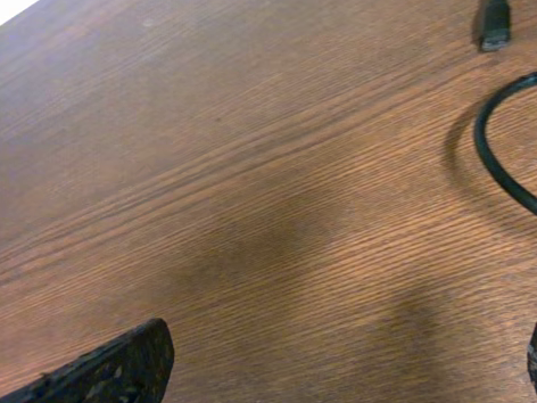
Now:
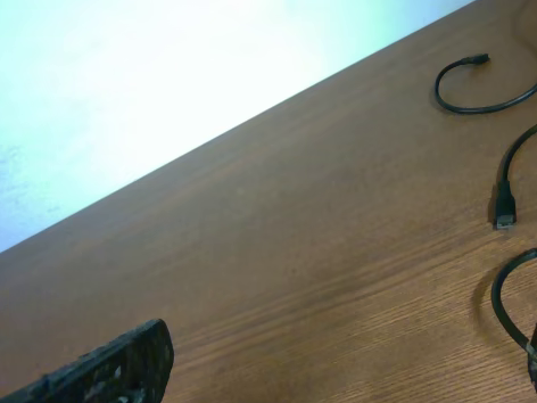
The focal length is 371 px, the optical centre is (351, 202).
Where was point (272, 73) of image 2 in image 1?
out of view
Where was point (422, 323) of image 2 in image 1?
[380, 176]
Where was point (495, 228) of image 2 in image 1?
[481, 50]
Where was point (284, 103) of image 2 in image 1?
out of view
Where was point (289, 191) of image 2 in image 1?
[209, 19]
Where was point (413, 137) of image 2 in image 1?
out of view
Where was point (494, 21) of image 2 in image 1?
out of view
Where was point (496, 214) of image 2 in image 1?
[484, 31]
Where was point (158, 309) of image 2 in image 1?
[57, 175]
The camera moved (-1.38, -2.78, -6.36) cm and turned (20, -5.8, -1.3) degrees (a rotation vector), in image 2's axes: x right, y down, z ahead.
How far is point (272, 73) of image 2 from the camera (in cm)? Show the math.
In image 1: out of view, so can't triangulate
Depth by eye ≈ 57.6 cm
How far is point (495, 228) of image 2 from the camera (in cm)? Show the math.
In image 1: (481, 50)
Lens distortion: small
Corrected for the turn = (481, 50) rotated by (-20, 5.8, 1.3) degrees = (515, 187)
Disparity in y = 187 − 228 = -41 px
Pixels from centre = 187 − 202 = -15 px
Depth = (focal length × move down − pixels from centre × move ahead) ÷ disparity = (371 × (-2.78) − (-15) × (-6.36)) ÷ (-41) = (-1031.38 − 95.4) ÷ (-41) = -1126.78 ÷ (-41) = 27.5 cm
